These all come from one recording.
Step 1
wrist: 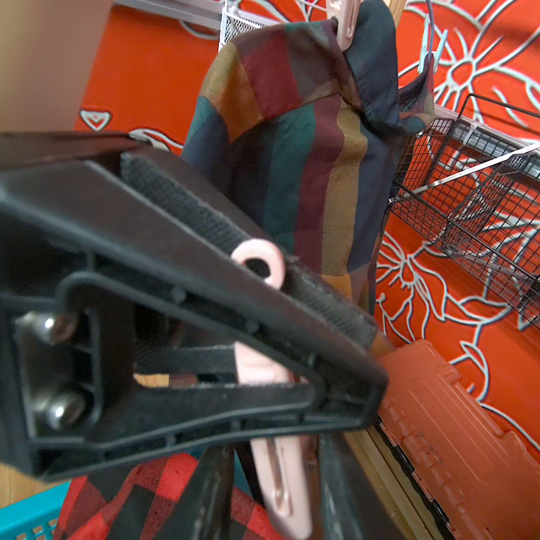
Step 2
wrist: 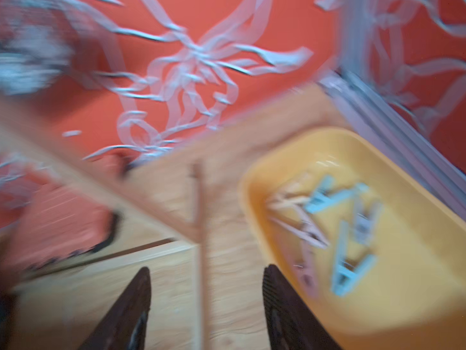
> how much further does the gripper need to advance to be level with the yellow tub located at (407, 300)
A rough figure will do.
3 inches
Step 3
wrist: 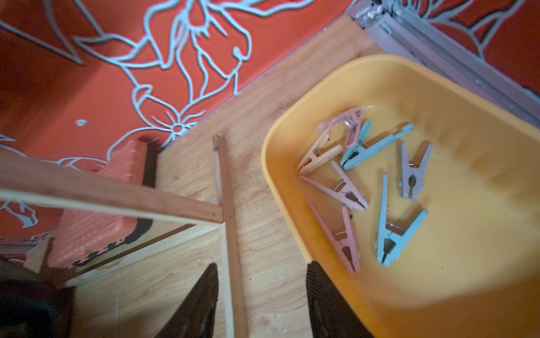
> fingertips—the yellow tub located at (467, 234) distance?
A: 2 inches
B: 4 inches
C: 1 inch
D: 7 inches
D
